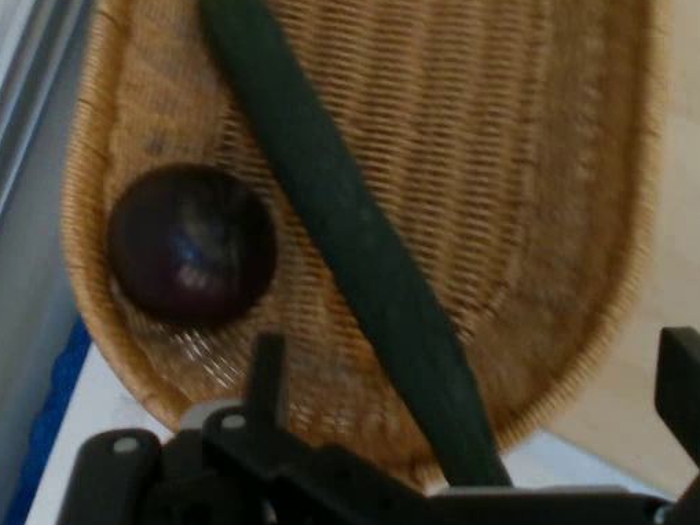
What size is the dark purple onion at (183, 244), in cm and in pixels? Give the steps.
Physical size ≈ 7.7 cm
Opposite edges: (107, 244), (275, 244)
Size in the image = 275 − 107 = 168 px
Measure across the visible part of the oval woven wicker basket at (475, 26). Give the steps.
Physical size ≈ 26.0 cm
Opposite edges: (66, 182), (656, 182)
Size in the image = 656 − 66 = 590 px
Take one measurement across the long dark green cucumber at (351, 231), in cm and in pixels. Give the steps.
Physical size ≈ 3.3 cm
Opposite edges: (319, 250), (383, 213)
Size in the image = √((383 − 319)² + (250 − 213)²) = 74 px
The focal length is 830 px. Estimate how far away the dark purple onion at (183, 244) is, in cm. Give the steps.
Distance from the camera = focal length × physical size / size in the image = 830 × 7.7 / 168 = 38.0 cm
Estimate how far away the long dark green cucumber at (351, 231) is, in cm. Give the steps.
Distance from the camera = focal length × physical size / size in the image = 830 × 3.3 / 74 = 37.0 cm
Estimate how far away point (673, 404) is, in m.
0.163
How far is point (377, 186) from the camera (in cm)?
42.8
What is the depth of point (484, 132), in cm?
42.2
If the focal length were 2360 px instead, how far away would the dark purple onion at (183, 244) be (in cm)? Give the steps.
Distance from the camera = focal length × physical size / size in the image = 2360 × 7.7 / 168 = 108.2 cm
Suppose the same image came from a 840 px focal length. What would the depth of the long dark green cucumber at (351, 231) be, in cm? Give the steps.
Distance from the camera = focal length × physical size / size in the image = 840 × 3.3 / 74 = 37.5 cm
